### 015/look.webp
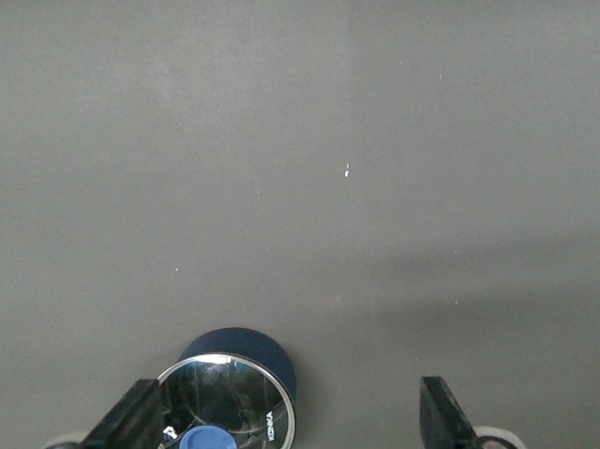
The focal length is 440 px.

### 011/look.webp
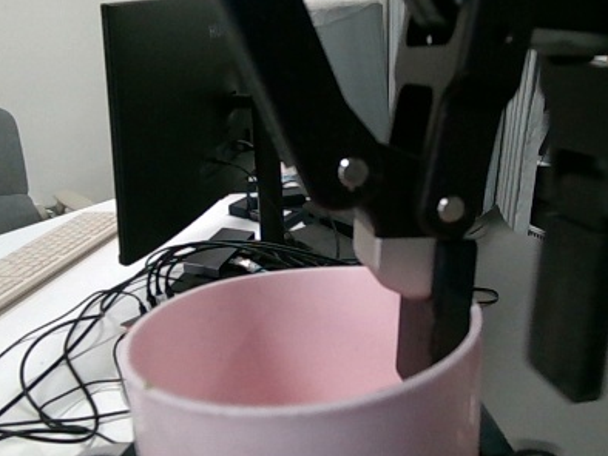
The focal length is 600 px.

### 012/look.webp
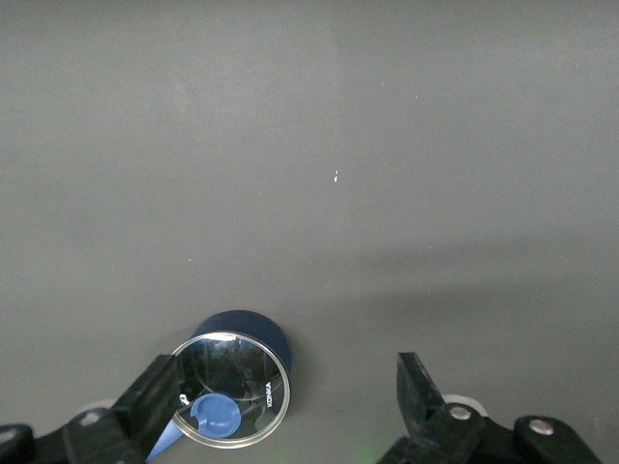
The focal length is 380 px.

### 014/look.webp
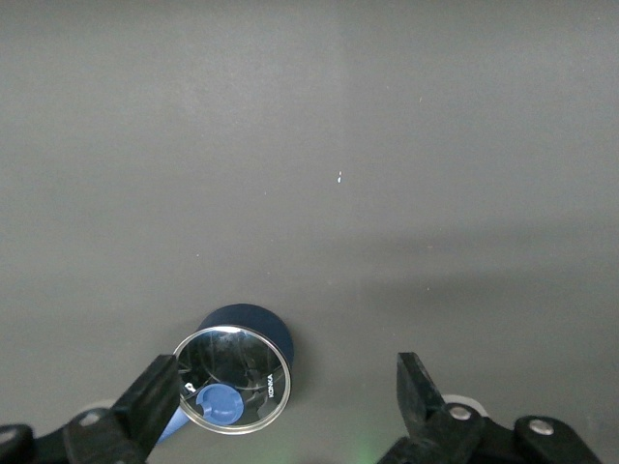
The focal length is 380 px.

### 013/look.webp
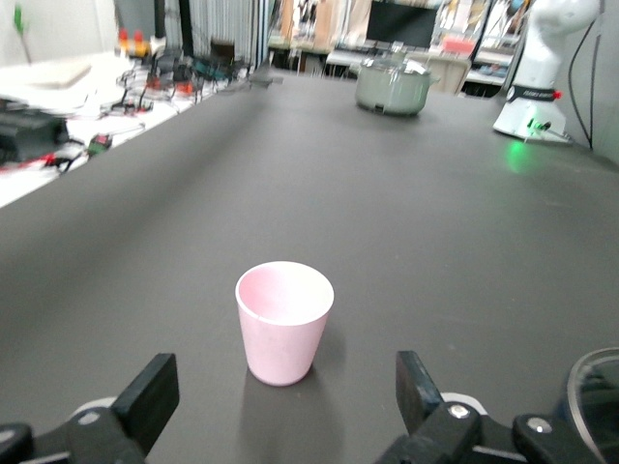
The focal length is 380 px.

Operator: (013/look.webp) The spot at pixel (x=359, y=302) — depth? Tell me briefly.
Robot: About 412 mm.
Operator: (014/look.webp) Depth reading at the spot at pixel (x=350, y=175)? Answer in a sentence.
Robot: I'd say 522 mm.
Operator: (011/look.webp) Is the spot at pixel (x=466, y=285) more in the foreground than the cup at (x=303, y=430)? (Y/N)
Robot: N
